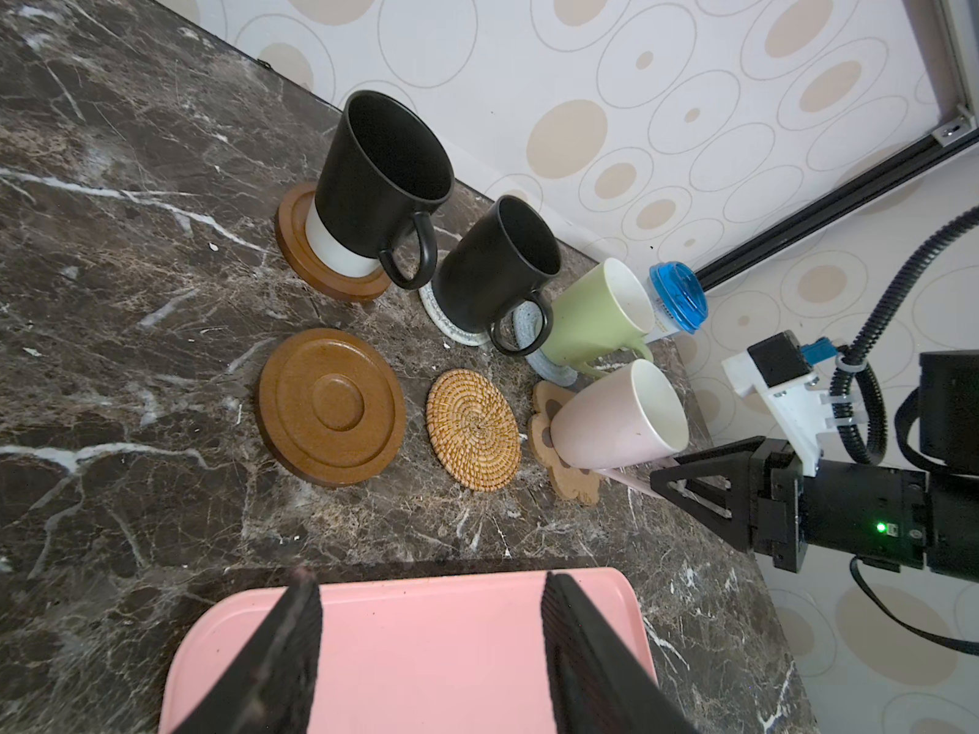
Up or down in the image to point at the brown ringed disc @ (294, 239)? Answer: up
Give the along-axis distance from the fingertip plane to the brown paw-shaped coaster @ (569, 473). Give it in inches. No need to be exact. Leave out the unit. Answer: 10
How much more must the gripper move forward for its fingers to be level with the whitish woven coaster @ (440, 322), in inches? No need to be exact. Leave out the unit. Answer: 12
Exercise: find the lateral displacement from the fingertips to the brown paw-shaped coaster @ (569, 473). Give it in inches. No need to be exact. Leave out the unit. Positive means right. Answer: 6
How far should the hand move laterally to line up with the brown ringed disc @ (294, 239), in inches? No need to be exact. Leave out the unit. Count right as positive. Answer: -4
How far to the side of the end effector does the grey-blue woven coaster @ (548, 367) lie, in inches? No need to be exact. Leave out the unit. Count right as positive. Answer: 5
Looking at this frame, should the TCP go left to align with the whitish woven coaster @ (440, 322)? Answer: no
what's the forward distance to the brown ringed disc @ (294, 239) from the fingertips along the tool axis
Give it in inches. No need to be exact. Leave out the unit. Answer: 11
